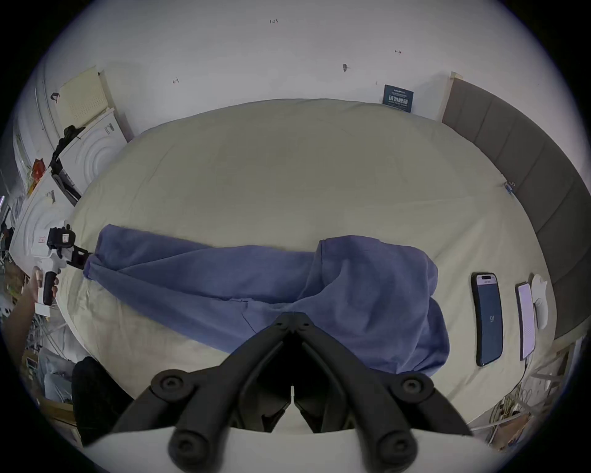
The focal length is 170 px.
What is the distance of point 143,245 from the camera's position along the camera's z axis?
21.6 centimetres

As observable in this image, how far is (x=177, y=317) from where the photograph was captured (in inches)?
6.29

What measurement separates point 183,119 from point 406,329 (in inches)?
47.78

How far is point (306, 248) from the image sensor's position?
22.2 cm

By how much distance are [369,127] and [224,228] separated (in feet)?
1.64

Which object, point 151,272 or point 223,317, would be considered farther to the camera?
point 151,272

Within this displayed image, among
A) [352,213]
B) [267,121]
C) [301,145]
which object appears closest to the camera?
[352,213]

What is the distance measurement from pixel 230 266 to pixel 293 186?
6.62 inches

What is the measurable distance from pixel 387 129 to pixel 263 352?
1.985 feet

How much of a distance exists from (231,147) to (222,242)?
11.44 inches

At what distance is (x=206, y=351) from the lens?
15.3 cm

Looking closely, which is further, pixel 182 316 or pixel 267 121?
pixel 267 121

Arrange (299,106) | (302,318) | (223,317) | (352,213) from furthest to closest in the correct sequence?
(299,106) → (352,213) → (223,317) → (302,318)

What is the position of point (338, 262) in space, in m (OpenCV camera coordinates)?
(0.040, 0.024, 0.158)

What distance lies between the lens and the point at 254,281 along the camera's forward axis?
0.18 meters

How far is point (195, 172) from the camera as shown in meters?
0.34

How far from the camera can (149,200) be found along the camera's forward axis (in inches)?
11.88

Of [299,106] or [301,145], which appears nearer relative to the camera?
[301,145]

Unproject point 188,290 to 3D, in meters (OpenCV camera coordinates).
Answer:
(-0.125, 0.063, 0.173)

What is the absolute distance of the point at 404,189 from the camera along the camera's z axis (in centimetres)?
27.3

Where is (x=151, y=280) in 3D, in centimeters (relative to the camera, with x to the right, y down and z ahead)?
(-19.6, 5.9, 18.1)

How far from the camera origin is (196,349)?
6.05 inches

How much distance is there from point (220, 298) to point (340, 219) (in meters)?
0.19
